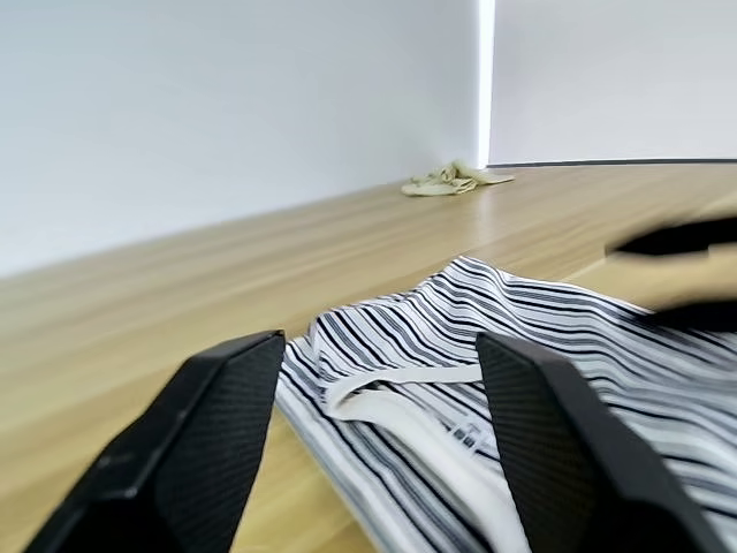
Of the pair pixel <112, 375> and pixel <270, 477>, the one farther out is pixel <112, 375>.
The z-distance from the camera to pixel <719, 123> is 68.8 cm.
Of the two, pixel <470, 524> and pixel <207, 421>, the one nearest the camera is pixel <207, 421>.
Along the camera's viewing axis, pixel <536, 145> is 94.2 cm out.
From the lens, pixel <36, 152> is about 50.1 cm away.
